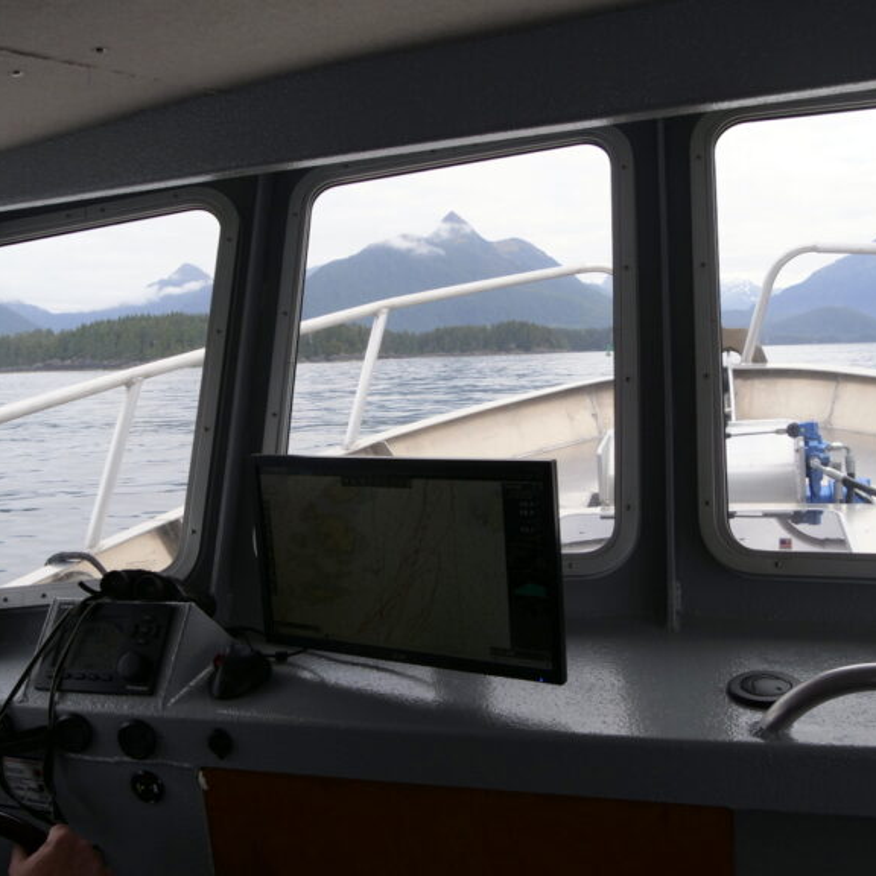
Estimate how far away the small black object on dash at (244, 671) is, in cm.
175.4
